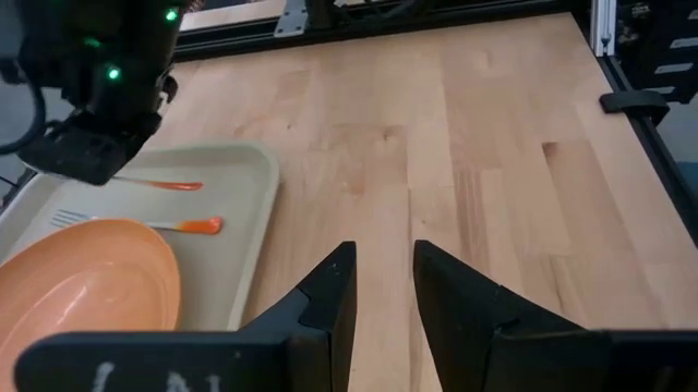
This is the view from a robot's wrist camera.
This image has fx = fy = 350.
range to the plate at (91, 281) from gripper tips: 395 mm
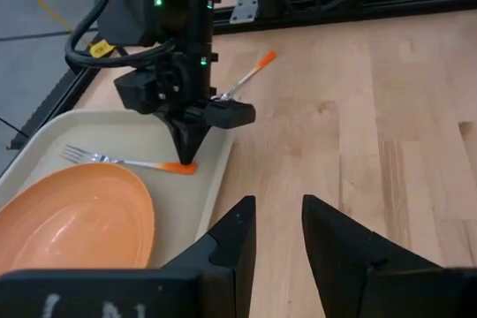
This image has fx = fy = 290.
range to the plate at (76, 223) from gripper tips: 368 mm
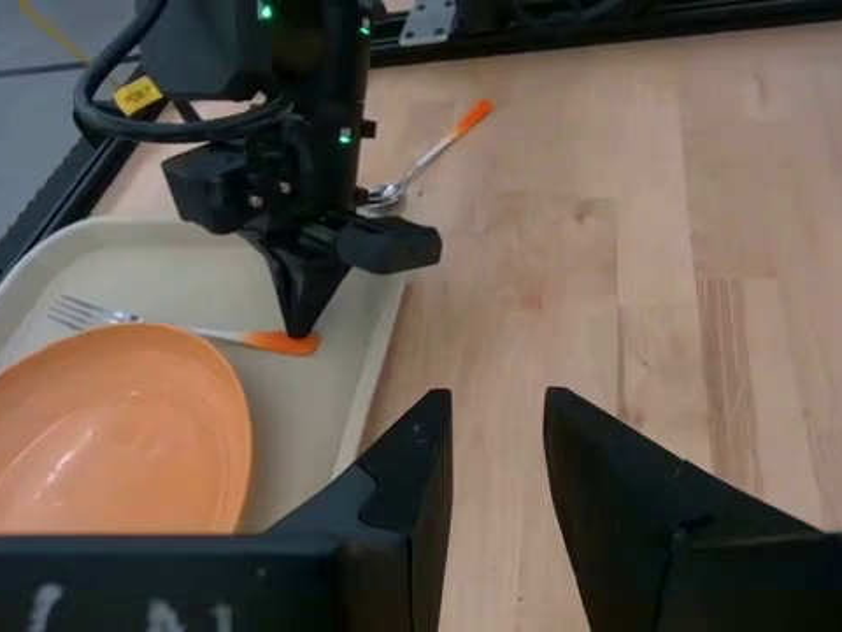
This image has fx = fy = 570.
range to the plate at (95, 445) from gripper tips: 369 mm
